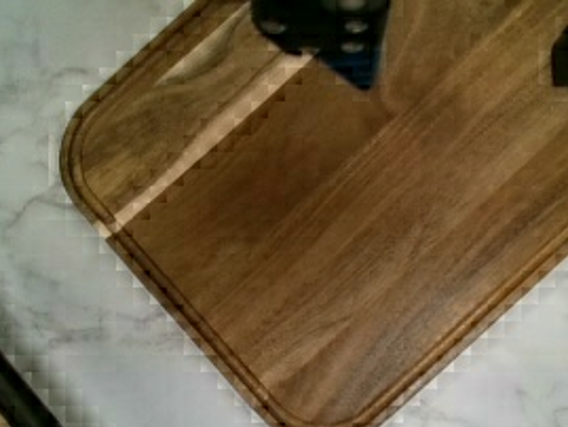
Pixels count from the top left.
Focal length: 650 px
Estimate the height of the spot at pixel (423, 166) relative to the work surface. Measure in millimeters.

16

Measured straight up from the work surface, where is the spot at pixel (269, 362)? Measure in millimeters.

16

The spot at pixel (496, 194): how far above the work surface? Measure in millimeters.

15

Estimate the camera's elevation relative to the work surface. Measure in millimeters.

466

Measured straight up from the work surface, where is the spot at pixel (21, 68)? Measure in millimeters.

0

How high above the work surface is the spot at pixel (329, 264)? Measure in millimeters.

15

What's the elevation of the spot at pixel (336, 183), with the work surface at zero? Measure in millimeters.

15

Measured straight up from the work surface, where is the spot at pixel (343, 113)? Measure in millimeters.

15

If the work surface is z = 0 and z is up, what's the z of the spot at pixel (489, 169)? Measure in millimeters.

15

